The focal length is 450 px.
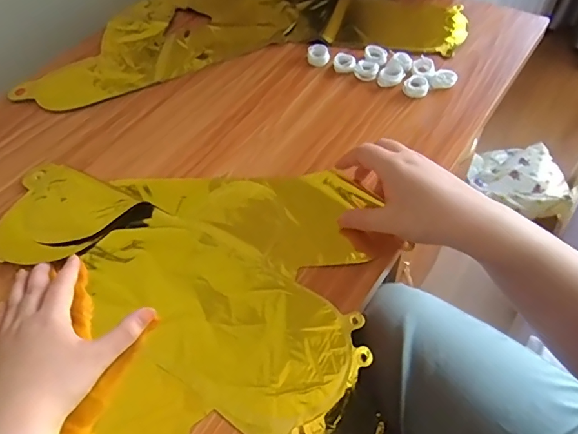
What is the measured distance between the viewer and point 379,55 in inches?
22.91

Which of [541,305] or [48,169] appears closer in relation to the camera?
[541,305]

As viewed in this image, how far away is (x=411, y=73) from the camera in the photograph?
21.73 inches

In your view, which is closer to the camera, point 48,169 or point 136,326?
point 136,326

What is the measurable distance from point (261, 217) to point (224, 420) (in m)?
0.190

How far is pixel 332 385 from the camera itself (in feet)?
1.160

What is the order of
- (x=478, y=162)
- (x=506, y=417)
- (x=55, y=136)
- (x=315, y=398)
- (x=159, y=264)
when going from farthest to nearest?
(x=478, y=162)
(x=55, y=136)
(x=506, y=417)
(x=159, y=264)
(x=315, y=398)

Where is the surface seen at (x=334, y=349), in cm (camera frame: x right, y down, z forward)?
(3.7, 10.7, 36.6)

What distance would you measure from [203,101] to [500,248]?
1.233 ft

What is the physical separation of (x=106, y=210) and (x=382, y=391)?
398 mm

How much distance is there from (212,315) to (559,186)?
126.6cm

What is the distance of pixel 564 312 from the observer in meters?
0.367

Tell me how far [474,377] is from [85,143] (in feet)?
1.718

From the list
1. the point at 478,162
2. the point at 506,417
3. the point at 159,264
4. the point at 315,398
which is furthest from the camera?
the point at 478,162

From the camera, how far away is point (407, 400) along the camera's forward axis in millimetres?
510

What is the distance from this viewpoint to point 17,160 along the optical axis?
1.732 feet

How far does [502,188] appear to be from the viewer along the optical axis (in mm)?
1305

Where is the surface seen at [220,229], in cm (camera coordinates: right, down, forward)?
(-6.8, 1.2, 44.3)

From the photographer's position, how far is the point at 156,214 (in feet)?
1.516

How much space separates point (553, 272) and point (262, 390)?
0.247m

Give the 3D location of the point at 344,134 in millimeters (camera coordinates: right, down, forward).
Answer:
(63, -95, 515)

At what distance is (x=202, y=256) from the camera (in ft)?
1.405

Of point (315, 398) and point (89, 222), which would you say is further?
point (89, 222)
